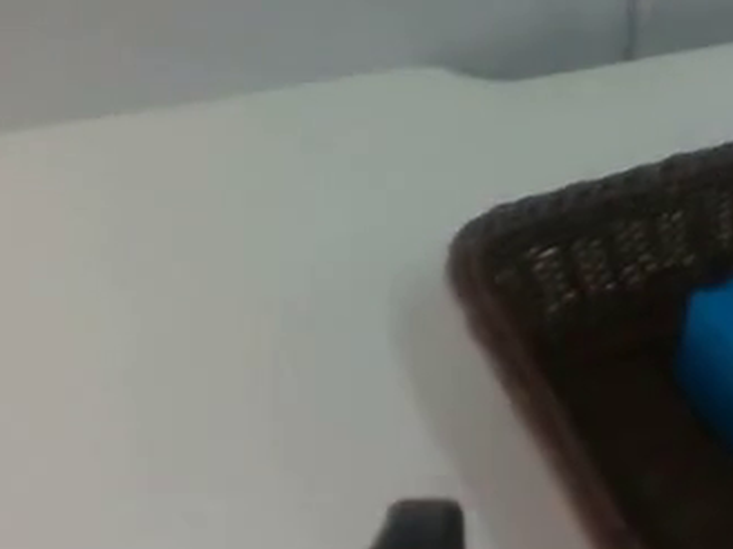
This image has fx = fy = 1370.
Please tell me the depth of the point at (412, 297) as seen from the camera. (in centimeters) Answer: 65.6 centimeters
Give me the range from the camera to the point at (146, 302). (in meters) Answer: 0.664 meters
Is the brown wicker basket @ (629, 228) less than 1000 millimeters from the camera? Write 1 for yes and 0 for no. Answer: 1
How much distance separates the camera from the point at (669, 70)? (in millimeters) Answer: 770 millimeters
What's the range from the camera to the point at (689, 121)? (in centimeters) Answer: 73.8 centimeters
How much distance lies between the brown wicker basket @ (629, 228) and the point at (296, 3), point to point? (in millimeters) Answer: 236 millimeters
